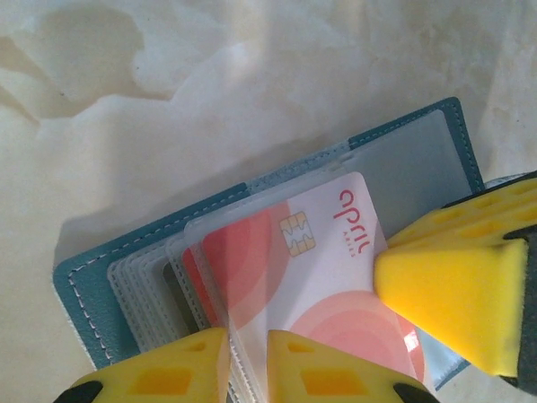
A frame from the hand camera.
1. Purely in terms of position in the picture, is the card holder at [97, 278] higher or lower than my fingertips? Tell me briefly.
In the picture, the card holder at [97, 278] appears higher than the fingertips.
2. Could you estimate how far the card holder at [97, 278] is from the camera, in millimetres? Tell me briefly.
Somewhere near 87 mm.
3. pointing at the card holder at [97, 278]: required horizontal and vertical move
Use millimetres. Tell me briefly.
37 mm left and 20 mm up, roughly.
